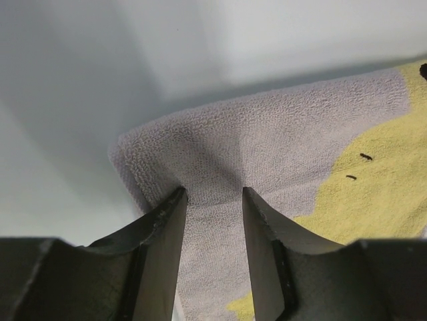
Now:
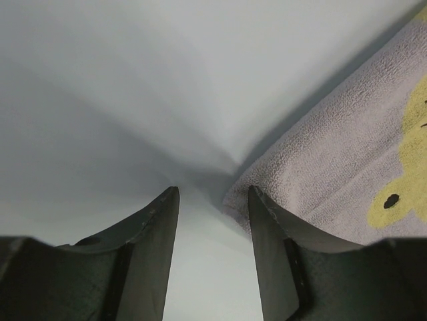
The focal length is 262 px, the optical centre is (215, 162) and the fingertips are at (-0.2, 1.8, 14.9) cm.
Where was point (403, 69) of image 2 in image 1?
[367, 103]
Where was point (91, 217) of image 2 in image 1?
out of view
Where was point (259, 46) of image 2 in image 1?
out of view
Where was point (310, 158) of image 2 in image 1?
[243, 141]
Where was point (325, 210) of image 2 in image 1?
[228, 212]
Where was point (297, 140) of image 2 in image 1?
[242, 109]
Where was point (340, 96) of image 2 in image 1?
[304, 92]
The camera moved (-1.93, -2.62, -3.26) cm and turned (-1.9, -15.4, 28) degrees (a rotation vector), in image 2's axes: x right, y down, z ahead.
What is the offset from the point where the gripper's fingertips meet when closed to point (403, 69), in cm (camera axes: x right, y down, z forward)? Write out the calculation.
Same point in image 1: (367, 103)
Lens distortion: small
Without the rotation = (367, 103) rotated by (1.9, 15.4, -28) degrees = (418, -17)
Parallax in y = -17 - 69 = -86 px
Pixels from centre = -17 - 162 = -179 px
Depth = (focal length * move down - pixels from centre * move ahead) / parallax = (262 * (-2.62) - (-179) * (-3.26)) / (-86) = (-686.44 - 583.54) / (-86) = -1269.98 / (-86) = 14.8 cm
Right of the camera ≈ 10.8 cm
Down from the camera ≈ -5.3 cm
Offset = (right, down, depth) - fingertips = (10.8, -5.3, 14.8) - (-0.2, 1.8, 14.9) = (11.0, -7.1, -0.1) cm
Would the fingertips close on that exact spot? no
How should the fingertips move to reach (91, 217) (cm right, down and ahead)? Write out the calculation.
Same point in image 1: out of view, so can't triangulate
Estimated depth ≈ 14.4 cm
Right of the camera = (x - centre x) * depth / focal length = (91 - 215) * 14.4 / 262 = -6.8 cm
Down from the camera = (y - centre y) * depth / focal length = (217 - 162) * 14.4 / 262 = 3.0 cm
Offset = (right, down, depth) - fingertips = (-6.8, 3.0, 14.4) - (-0.2, 1.8, 14.9) = (-6.6, 1.2, -0.5) cm
Would the fingertips close on that exact spot? no
